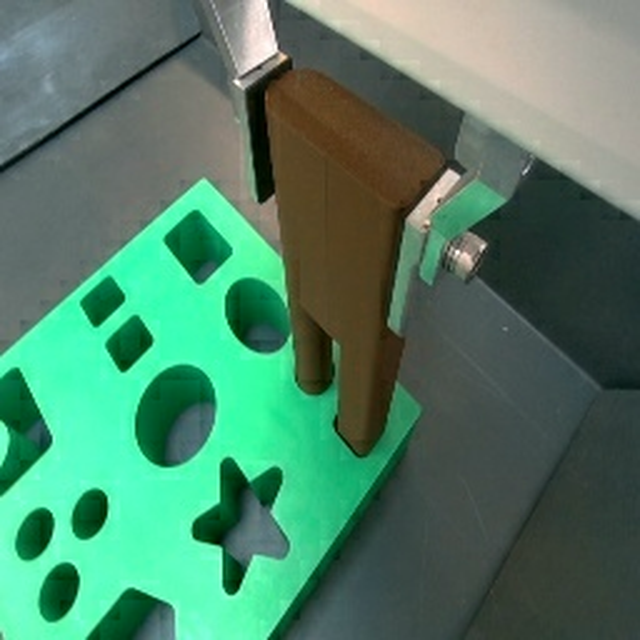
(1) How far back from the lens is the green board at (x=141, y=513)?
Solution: About 8.9 inches.
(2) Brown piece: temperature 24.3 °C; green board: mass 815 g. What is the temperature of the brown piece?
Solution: 24.3 °C
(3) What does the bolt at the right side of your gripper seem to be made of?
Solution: Shiny metal
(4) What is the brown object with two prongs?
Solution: It is a two-legged peg or block shaped to fit into holes.
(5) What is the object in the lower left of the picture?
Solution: It is a green board with holes of various shapes cut through it.
